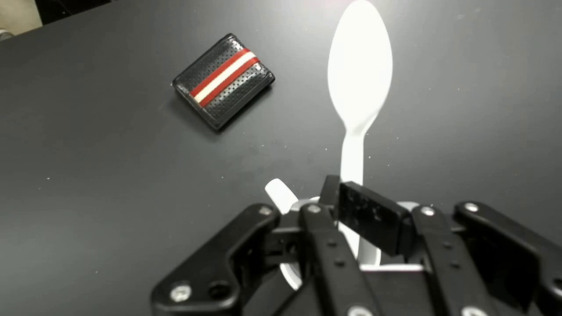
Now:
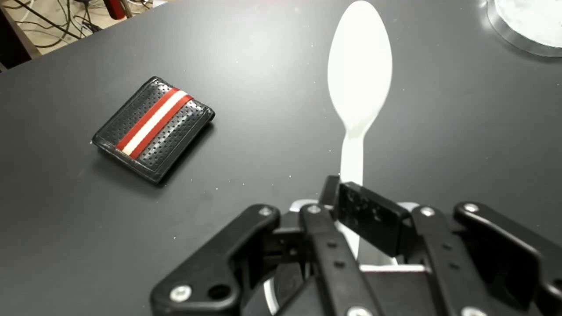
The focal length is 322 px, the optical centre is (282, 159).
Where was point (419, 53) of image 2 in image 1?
[490, 52]
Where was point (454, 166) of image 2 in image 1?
[480, 175]
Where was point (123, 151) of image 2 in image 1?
[194, 97]
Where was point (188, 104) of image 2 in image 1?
[253, 66]
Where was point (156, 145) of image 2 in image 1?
[221, 98]
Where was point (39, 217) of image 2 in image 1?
[127, 136]
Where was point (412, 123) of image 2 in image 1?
[455, 125]
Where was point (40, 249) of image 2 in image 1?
[126, 161]
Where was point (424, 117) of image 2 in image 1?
[469, 122]
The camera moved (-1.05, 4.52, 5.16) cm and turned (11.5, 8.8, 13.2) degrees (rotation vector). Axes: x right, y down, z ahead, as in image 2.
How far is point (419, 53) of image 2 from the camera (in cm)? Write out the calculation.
Same point in image 1: (490, 52)
Lens distortion: small
Corrected for the turn = (490, 52) rotated by (-11.5, -8.8, -13.2) degrees = (399, 92)
Shift in y = 92 - 53 = 39 px
Pixels from centre = 92 - 159 = -67 px
Depth = (focal length * move down - pixels from centre * move ahead) / shift = (322 * 4.52 - (-67) * 5.16) / 39 = (1455.44 - (-345.72)) / 39 = 1801.16 / 39 = 46.2 cm
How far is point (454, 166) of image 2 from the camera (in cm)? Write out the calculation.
Same point in image 1: (480, 175)
Lens distortion: small
Corrected for the turn = (480, 175) rotated by (-11.5, -8.8, -13.2) degrees = (426, 199)
Shift in y = 199 - 166 = 33 px
Pixels from centre = 199 - 159 = 40 px
Depth = (focal length * move down - pixels from centre * move ahead) / shift = (322 * 4.52 - 40 * 5.16) / 33 = (1455.44 - 206.4) / 33 = 1249.04 / 33 = 37.8 cm
